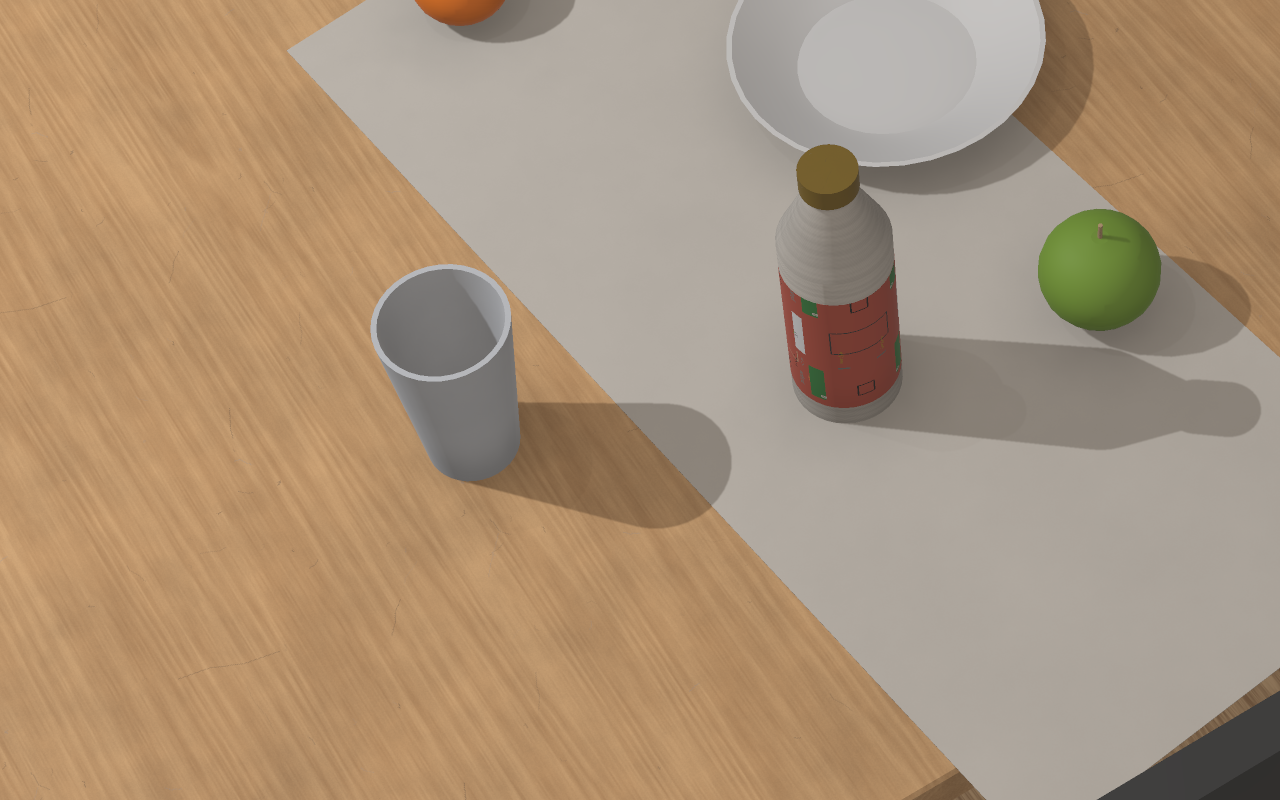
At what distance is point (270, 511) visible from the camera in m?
1.714

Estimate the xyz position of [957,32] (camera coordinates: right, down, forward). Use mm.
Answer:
(178, -206, 1834)

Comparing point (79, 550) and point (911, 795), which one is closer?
point (911, 795)

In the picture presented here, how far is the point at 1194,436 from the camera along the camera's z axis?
1678 mm

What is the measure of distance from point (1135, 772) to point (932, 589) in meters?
0.142

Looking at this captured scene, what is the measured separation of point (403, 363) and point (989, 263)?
0.322 metres

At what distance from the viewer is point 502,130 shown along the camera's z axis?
1835mm

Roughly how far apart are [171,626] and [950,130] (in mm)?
499

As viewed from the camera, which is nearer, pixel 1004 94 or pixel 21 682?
pixel 21 682

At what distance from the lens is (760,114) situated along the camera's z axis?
1.791 metres

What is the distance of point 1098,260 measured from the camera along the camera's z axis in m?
1.675

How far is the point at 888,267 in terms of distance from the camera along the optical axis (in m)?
1.615

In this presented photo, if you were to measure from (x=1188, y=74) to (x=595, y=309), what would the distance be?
1.165ft

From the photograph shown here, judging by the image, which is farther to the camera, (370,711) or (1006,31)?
(1006,31)

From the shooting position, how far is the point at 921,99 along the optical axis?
1.811 m

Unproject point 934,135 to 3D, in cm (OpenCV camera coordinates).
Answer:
(16.1, -14.5, 178.9)

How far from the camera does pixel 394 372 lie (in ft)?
5.318

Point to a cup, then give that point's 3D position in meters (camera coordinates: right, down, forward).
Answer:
[450, 340], at (-0.098, -0.031, 1.692)
